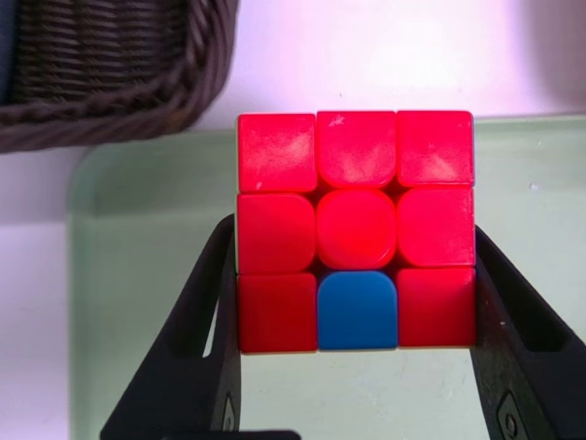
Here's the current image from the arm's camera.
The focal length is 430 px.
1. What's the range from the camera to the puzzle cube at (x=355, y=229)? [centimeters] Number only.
10.6
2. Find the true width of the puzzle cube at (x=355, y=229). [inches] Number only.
2.3
